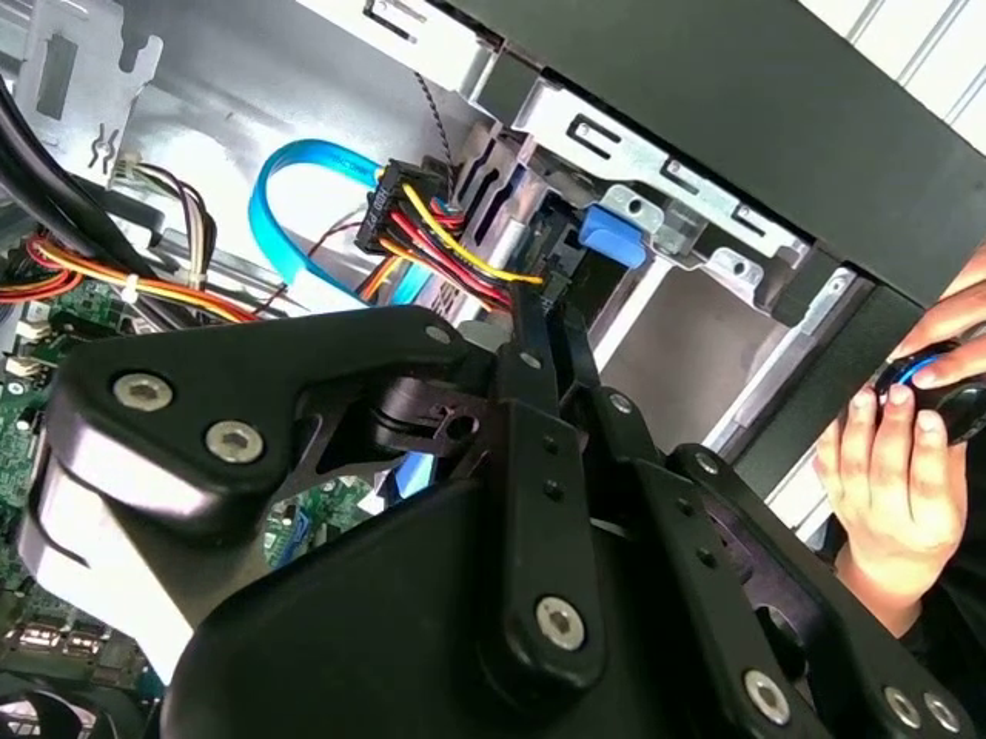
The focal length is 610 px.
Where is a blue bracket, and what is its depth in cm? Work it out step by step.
Pixel: (610, 239)
Edge pixels: (581, 220), (649, 253)
Apparent size = √((649 − 581)² + (253 − 220)²) = 76 px
Actual size ≈ 1.9 cm
Distance from the camera = focal length × actual size ÷ apparent size = 610 × 1.9 ÷ 76 = 15.2 cm
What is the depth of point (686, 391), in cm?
22.6
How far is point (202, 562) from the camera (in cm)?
6.8
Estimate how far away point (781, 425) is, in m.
0.170
